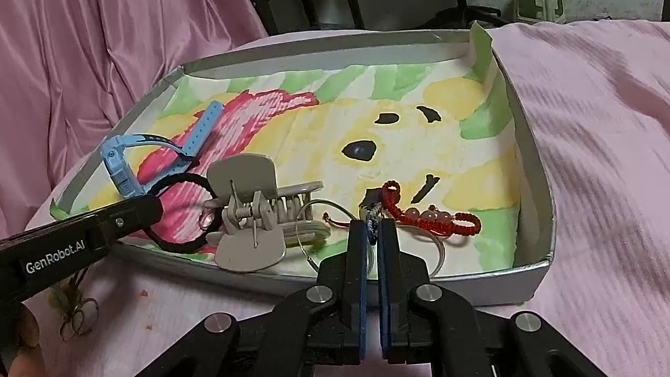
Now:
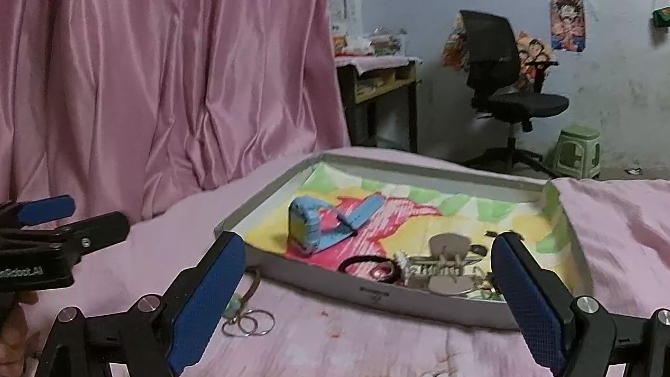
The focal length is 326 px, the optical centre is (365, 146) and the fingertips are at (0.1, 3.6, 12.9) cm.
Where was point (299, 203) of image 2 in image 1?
[102, 151]
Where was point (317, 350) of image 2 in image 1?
[131, 349]
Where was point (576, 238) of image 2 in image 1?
[521, 107]
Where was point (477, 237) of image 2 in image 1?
[363, 128]
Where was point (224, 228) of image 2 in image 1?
[58, 202]
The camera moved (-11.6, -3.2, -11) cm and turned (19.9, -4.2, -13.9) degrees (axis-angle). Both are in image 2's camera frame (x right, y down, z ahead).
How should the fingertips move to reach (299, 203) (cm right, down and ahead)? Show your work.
Same point in image 1: (102, 151)
Lens distortion: too large to triangulate
Estimated depth ~ 29.5 cm
Right of the camera ~ -6.1 cm
Down from the camera ~ 5.3 cm
Offset = (right, down, depth) - fingertips = (-6.1, 5.3, 29.5) - (0.1, 3.6, 12.9) = (-6.2, 1.7, 16.6) cm
If I closed now, would that point be between the fingertips? no
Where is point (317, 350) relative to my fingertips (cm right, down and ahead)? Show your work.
Same point in image 1: (131, 349)
Lens distortion: too large to triangulate
Estimated depth ~ 19.6 cm
Right of the camera ~ -3.4 cm
Down from the camera ~ 14.5 cm
Offset = (right, down, depth) - fingertips = (-3.4, 14.5, 19.6) - (0.1, 3.6, 12.9) = (-3.5, 10.9, 6.7) cm
If I closed now, would that point be between the fingertips? no
